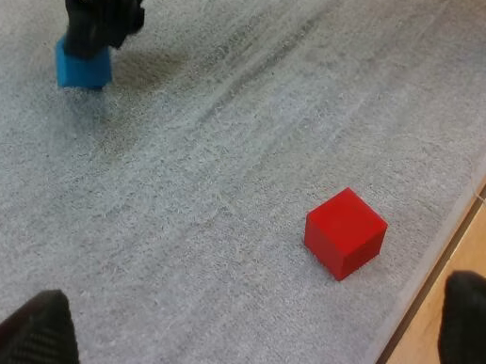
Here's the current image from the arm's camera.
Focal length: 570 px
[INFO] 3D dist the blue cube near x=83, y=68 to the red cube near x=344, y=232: 26.3 centimetres
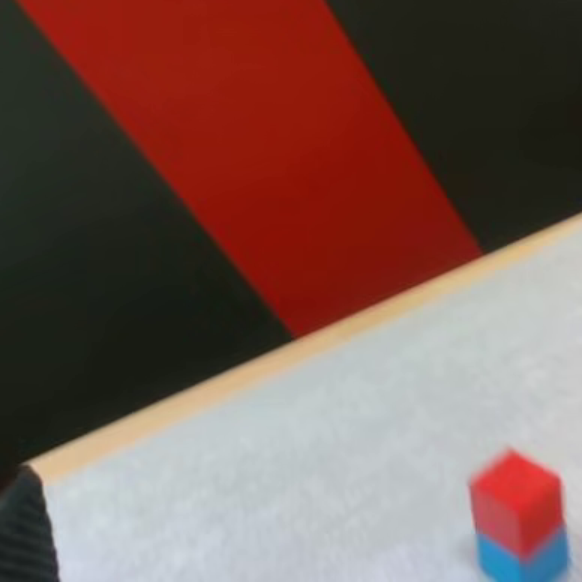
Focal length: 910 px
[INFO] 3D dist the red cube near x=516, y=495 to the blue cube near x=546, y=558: 5.4 centimetres
